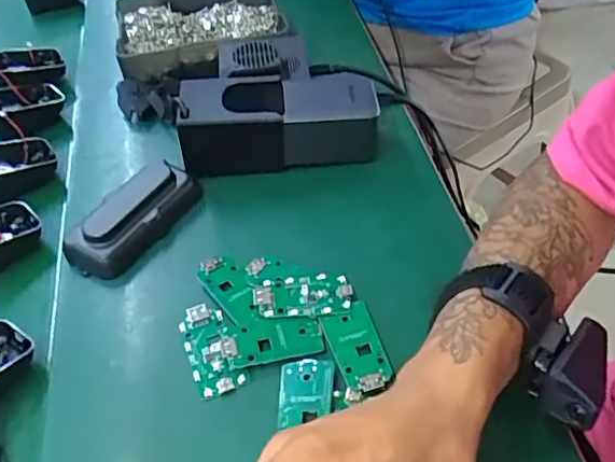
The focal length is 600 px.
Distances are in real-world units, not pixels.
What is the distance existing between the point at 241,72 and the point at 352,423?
0.329 m

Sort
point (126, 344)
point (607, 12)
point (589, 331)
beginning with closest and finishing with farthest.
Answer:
point (589, 331)
point (126, 344)
point (607, 12)

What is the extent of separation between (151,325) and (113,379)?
0.041 metres

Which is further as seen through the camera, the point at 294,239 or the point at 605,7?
the point at 605,7

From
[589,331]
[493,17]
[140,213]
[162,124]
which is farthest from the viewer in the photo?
[493,17]

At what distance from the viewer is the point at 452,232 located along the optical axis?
0.453 meters

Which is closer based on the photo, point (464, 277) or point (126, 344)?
point (464, 277)

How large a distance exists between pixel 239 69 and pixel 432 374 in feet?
1.025

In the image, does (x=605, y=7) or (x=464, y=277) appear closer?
(x=464, y=277)

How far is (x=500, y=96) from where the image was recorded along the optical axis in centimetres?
80.9

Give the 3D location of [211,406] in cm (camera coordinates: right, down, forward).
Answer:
(-5.7, 10.5, 35.9)

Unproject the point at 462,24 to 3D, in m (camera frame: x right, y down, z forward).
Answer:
(0.191, -0.255, 0.736)

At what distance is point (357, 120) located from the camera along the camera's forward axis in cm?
46.2

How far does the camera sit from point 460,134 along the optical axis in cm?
86.1

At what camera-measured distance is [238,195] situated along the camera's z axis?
47.8 centimetres

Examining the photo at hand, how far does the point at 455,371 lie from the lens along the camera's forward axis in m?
0.282

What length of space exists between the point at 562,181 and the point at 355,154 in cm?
16.6

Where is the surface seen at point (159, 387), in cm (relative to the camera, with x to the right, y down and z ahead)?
(-9.1, 9.6, 36.9)

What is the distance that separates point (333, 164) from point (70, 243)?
0.212 metres

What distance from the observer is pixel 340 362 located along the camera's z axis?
0.367m

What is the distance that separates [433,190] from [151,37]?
0.321 metres

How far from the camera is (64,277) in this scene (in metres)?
0.433

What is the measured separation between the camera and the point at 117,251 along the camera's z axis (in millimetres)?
419
